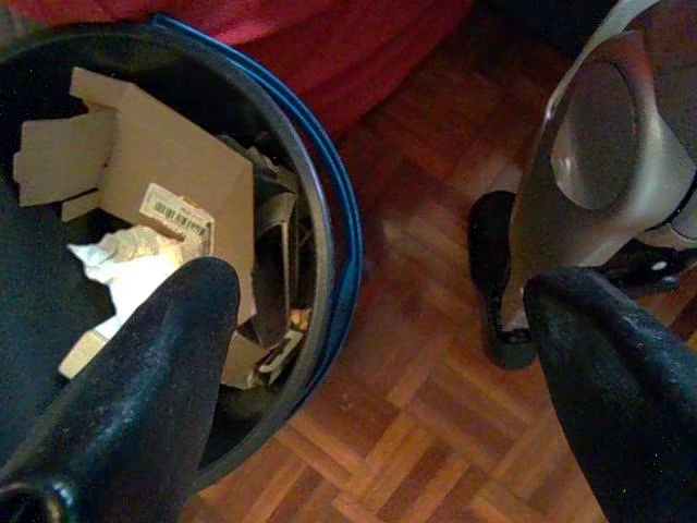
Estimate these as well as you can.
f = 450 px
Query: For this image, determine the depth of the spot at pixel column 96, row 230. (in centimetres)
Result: About 41.5 centimetres from the camera.
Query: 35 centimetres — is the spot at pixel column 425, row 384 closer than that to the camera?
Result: no
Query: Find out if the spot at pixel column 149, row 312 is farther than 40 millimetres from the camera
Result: yes
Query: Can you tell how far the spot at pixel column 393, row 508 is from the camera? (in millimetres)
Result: Close to 531 millimetres.
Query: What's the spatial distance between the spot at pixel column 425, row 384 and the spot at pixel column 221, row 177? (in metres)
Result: Roughly 0.345 metres.
